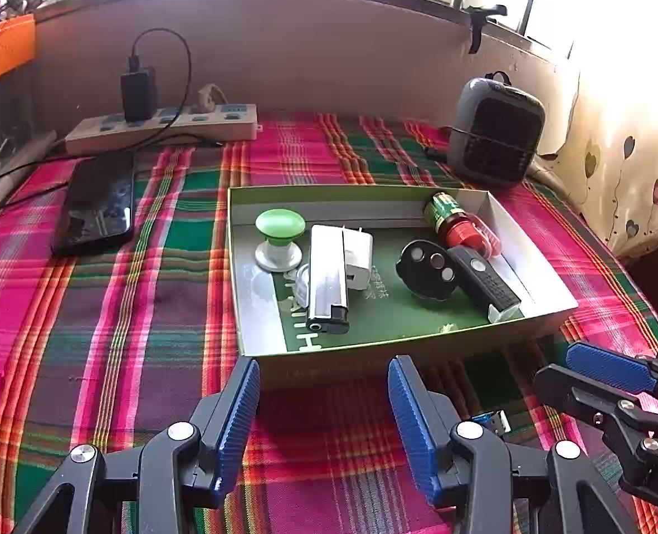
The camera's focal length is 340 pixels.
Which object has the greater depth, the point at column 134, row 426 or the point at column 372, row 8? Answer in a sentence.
My answer is the point at column 372, row 8.
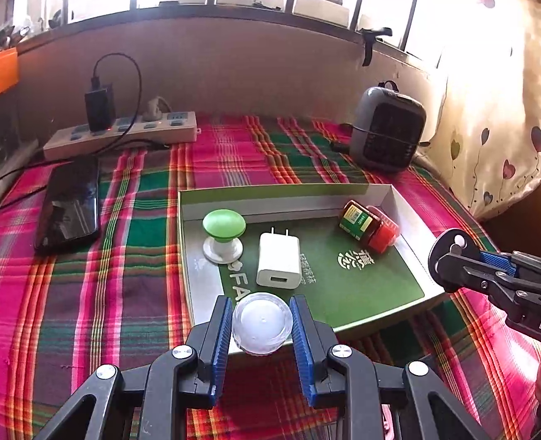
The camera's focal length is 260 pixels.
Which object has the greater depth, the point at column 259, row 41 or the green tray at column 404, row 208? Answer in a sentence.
My answer is the point at column 259, row 41.
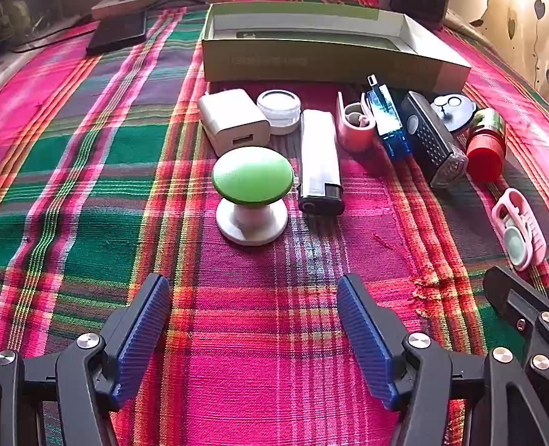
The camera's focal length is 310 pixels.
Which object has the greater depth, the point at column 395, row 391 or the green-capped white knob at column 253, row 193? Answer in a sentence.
My answer is the green-capped white knob at column 253, row 193.
